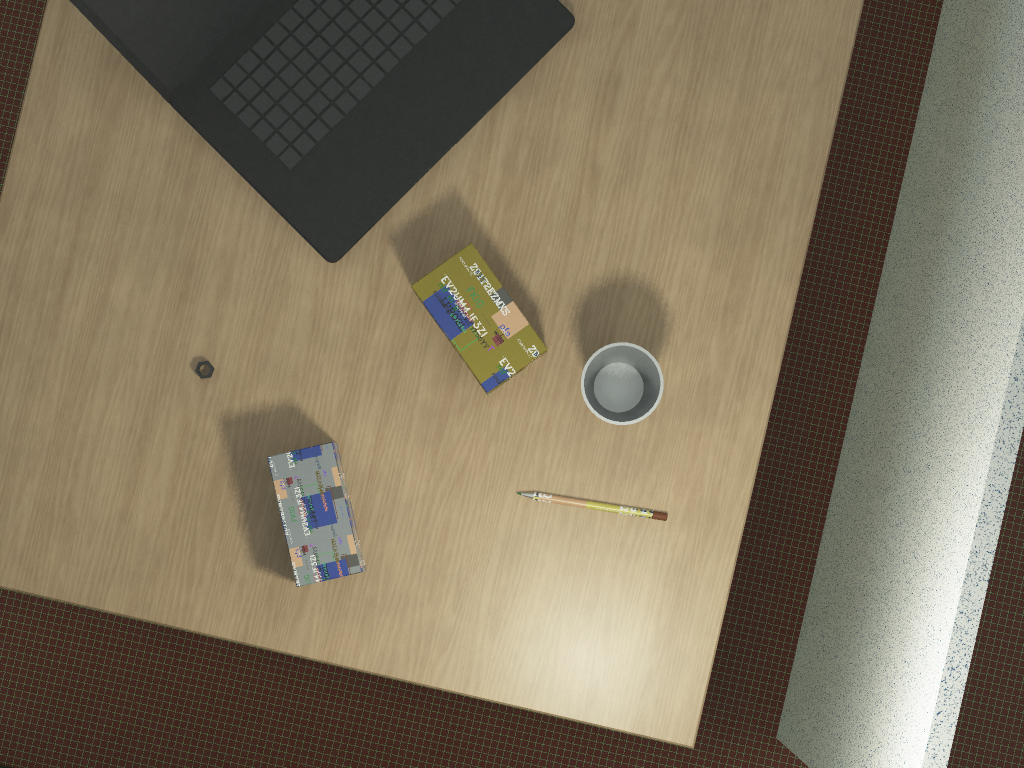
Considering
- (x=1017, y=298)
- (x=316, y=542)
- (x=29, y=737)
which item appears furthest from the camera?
(x=29, y=737)

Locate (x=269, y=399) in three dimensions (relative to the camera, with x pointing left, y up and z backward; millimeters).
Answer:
(235, -15, -2832)

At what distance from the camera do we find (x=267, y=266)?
9.309ft

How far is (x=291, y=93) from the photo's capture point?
2831mm

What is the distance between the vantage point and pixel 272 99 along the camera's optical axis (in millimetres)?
2832

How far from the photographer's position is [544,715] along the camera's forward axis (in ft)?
11.403

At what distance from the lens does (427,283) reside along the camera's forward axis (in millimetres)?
2771

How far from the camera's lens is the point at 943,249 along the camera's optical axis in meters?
2.970

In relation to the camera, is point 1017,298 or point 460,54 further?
point 460,54

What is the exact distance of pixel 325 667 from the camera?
3.478 metres

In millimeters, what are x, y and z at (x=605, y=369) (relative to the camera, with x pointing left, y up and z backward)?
(-91, 14, -2829)

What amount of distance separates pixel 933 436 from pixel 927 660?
0.334 meters

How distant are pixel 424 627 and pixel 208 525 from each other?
0.231 meters

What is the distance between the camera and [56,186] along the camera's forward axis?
2.840 meters

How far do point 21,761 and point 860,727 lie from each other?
1.161 m

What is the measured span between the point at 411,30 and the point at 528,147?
0.526 feet

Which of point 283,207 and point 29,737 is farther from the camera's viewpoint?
point 29,737
